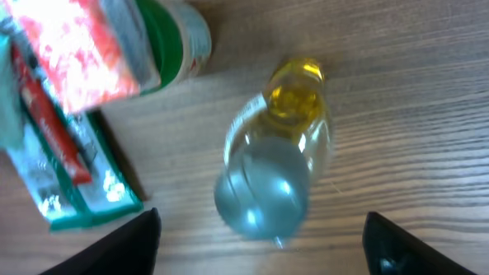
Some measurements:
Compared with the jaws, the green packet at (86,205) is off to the left.
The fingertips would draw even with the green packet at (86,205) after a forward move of 16.9 cm.
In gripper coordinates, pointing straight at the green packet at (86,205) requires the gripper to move down.
